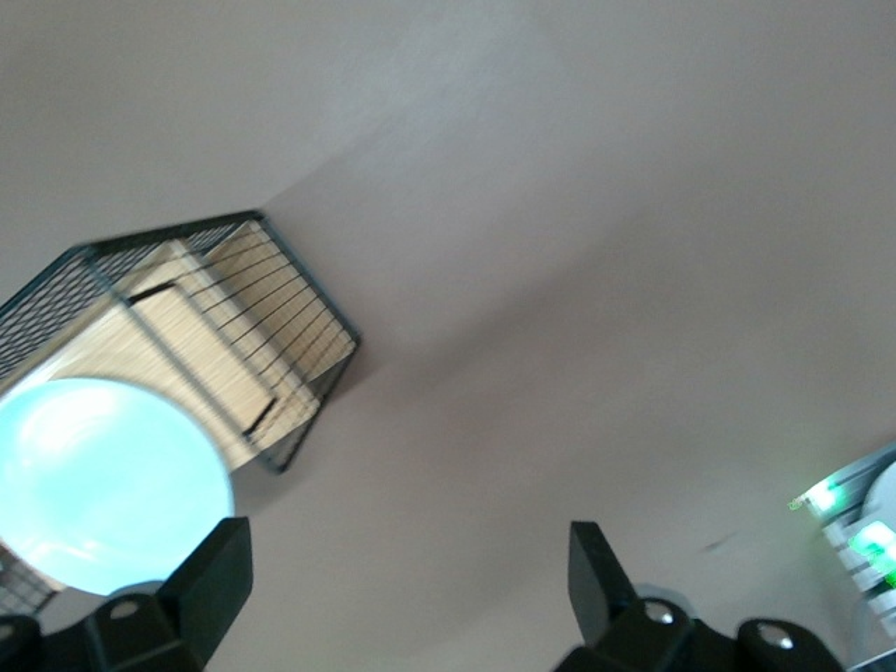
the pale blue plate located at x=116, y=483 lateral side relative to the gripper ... left
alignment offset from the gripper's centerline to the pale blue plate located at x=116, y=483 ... left: 23.7 cm and down: 7.6 cm
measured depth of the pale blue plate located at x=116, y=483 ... 40.2 cm
